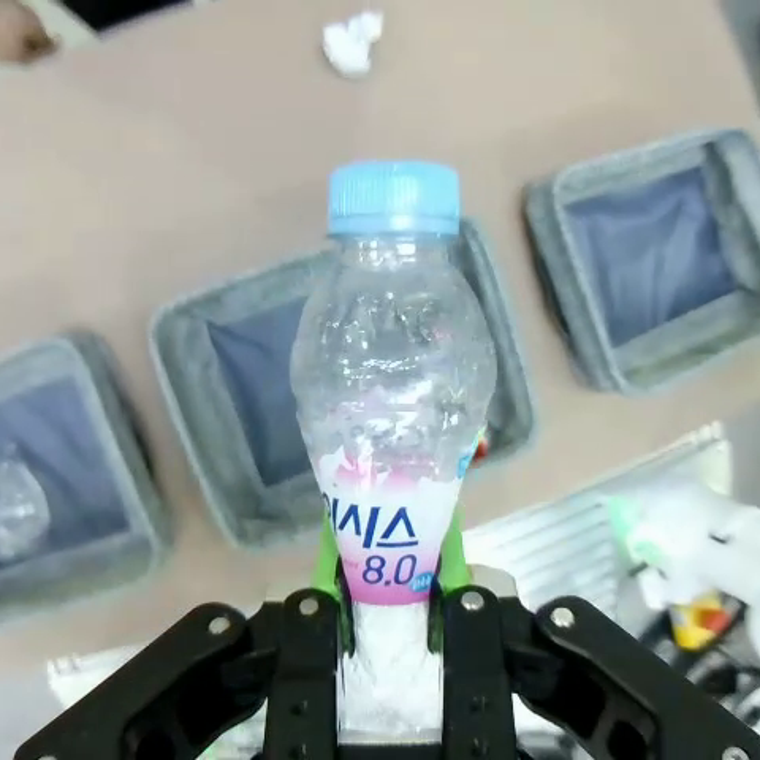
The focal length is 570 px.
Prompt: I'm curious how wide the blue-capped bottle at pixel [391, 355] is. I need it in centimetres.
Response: It measures about 4.1 cm.

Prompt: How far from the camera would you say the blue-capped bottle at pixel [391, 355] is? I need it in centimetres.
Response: I'd estimate 10.7 cm.

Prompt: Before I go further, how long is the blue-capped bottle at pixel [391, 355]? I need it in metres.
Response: I'd put the blue-capped bottle at pixel [391, 355] at 0.091 m.

